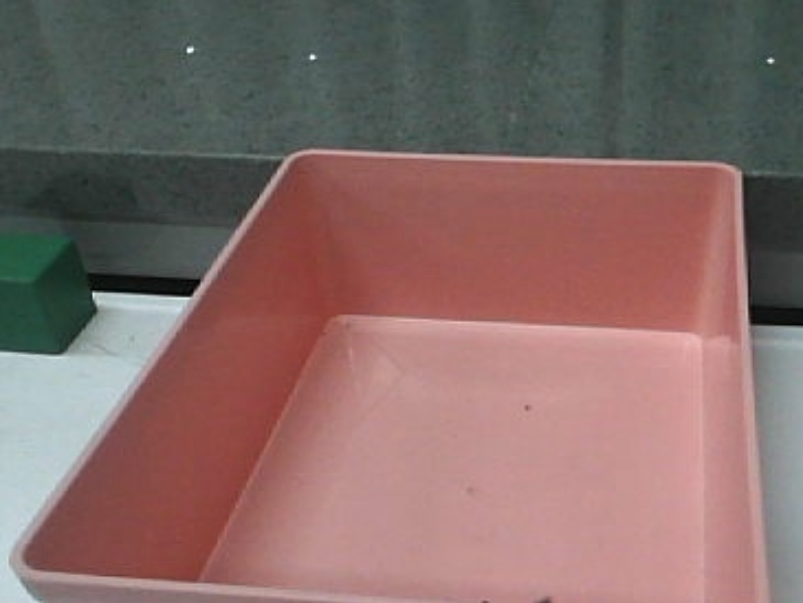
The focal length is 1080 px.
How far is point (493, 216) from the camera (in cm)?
58.3
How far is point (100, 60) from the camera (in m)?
0.71
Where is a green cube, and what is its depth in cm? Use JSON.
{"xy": [23, 284], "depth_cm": 58.9}
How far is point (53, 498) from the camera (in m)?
0.37
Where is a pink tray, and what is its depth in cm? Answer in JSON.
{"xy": [449, 399], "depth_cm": 57.1}
